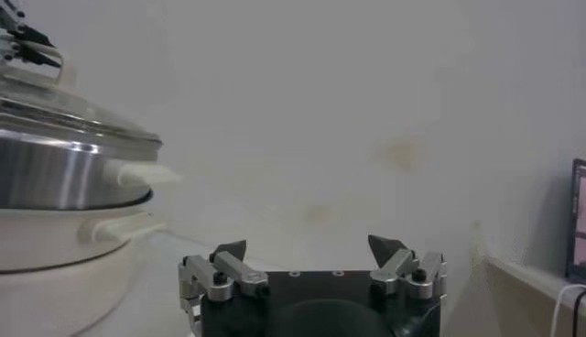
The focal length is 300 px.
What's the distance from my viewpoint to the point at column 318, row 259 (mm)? About 690 mm.
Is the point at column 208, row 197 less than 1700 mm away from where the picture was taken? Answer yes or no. Yes.
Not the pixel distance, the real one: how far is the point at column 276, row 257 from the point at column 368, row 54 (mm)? About 499 mm.
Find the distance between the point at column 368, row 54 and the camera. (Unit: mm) About 660 mm.
